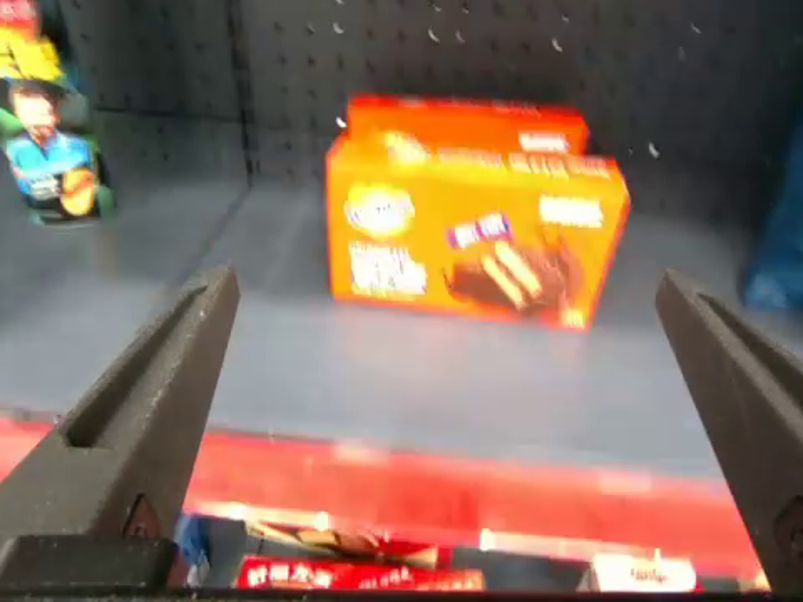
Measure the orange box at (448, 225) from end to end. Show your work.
Actual size ≈ 19.0 cm
Edge pixels: (327, 211), (614, 246)
Apparent size = √((614 − 327)² + (246 − 211)²) = 289 px
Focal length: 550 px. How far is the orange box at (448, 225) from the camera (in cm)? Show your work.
Depth = focal length × actual size / apparent size = 550 × 19.0 / 289 = 36.2 cm
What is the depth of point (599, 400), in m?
0.329
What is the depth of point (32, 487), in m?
0.066
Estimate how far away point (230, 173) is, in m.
0.528
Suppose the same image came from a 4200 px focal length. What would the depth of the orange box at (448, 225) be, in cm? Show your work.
Depth = focal length × actual size / apparent size = 4200 × 19.0 / 289 = 276.1 cm
